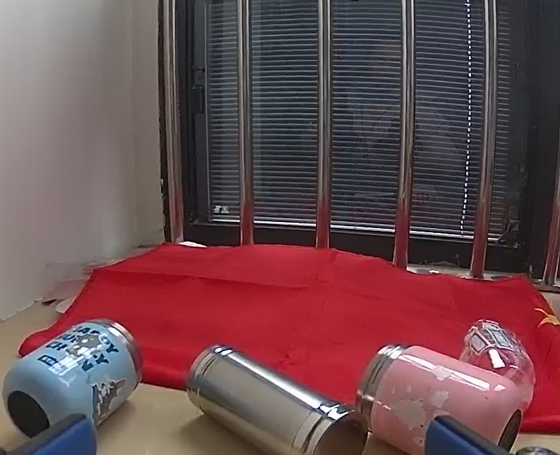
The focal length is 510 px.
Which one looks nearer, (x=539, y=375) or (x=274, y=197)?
(x=539, y=375)

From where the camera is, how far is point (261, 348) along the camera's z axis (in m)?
0.537

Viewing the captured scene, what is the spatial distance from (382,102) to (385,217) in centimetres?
20.2

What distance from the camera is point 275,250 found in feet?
2.641

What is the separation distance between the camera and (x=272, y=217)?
0.940 metres

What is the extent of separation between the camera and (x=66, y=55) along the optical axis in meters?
0.760

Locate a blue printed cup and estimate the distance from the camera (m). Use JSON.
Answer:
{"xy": [71, 384], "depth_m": 0.349}

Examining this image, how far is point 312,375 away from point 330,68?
504 mm

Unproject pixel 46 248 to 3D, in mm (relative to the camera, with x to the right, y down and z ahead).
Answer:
(-370, 25, 746)

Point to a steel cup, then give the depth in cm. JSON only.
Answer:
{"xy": [278, 425], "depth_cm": 34.0}

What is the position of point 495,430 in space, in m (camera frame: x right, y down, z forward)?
(0.149, 0.133, 0.302)

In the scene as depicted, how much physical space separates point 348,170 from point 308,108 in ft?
0.426

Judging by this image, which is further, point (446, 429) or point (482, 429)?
point (482, 429)

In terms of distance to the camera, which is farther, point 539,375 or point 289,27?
point 289,27

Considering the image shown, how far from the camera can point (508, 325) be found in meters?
0.602

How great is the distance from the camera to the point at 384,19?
0.825 meters

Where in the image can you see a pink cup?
[441, 405]

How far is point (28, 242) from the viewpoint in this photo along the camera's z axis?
0.705 m

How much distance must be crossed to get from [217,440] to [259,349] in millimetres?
153

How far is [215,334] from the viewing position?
56.2 centimetres

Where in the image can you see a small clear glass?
[495,350]
